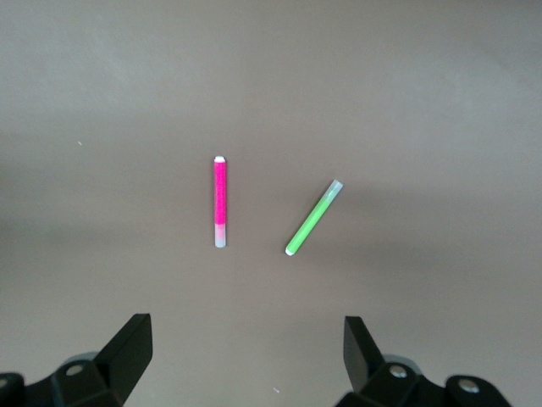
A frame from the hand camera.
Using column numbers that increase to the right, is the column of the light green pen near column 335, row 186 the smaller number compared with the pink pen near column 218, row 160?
no
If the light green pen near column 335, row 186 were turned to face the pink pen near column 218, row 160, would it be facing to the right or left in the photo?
left
